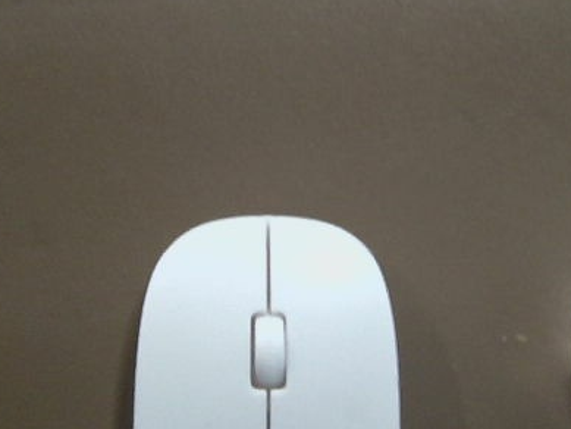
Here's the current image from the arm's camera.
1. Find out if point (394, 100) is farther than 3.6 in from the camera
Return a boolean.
True
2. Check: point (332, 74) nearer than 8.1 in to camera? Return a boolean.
True
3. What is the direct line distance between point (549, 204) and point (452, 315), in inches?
1.4 in
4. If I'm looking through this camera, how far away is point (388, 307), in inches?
5.8 in
